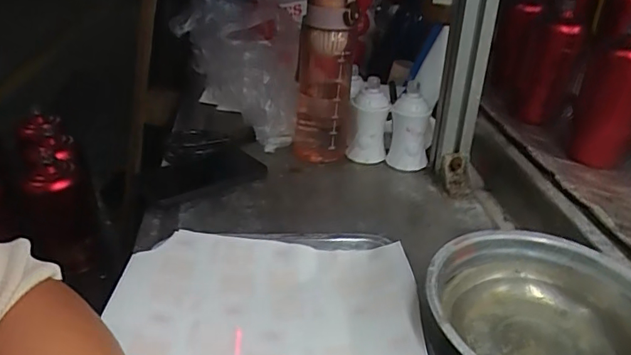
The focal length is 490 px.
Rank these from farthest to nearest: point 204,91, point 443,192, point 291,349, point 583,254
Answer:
point 204,91 > point 443,192 > point 583,254 > point 291,349

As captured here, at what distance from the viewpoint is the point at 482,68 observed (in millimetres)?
610

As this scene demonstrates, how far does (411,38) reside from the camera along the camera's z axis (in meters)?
1.022

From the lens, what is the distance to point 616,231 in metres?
0.535

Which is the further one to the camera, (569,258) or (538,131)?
(538,131)

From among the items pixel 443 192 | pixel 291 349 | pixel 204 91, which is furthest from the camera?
pixel 204 91

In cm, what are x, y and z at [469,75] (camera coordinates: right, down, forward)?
(19.0, -12.6, 60.7)

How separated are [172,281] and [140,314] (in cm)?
5.1

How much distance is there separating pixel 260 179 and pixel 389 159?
19.3cm

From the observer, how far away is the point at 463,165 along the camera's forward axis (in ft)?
2.189

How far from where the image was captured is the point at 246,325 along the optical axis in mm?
441

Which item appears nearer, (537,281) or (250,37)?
(537,281)

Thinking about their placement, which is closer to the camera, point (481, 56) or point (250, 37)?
point (481, 56)

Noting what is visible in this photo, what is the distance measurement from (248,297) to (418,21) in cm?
74.0

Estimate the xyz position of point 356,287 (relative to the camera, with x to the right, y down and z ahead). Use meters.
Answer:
(0.040, 0.108, 0.482)

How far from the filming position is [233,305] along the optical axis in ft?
1.508

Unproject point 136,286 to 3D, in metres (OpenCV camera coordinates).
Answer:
(-0.162, 0.099, 0.446)

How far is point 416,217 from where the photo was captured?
623 millimetres

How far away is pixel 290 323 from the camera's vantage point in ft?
1.465

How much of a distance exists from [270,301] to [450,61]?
367 millimetres

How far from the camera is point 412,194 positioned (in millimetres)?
658

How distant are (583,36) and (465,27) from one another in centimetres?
27.3

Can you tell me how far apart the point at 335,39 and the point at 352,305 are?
35.6 cm
